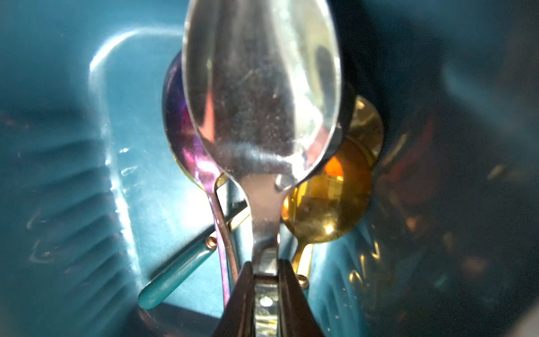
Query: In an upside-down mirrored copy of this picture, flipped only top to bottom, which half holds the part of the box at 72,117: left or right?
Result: Left.
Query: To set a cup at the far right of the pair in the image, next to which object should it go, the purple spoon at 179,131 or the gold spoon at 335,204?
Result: The gold spoon.
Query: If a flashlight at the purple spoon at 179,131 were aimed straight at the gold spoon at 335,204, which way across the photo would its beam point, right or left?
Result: Right.
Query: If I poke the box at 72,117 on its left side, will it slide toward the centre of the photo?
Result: Yes.
